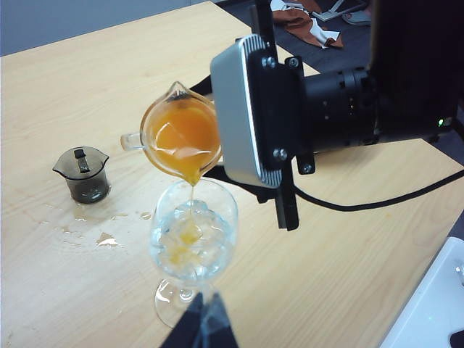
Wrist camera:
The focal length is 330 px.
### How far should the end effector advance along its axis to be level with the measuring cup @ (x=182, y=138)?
0.156 m

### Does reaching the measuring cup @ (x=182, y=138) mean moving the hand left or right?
left

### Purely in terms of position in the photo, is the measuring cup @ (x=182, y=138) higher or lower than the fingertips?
higher

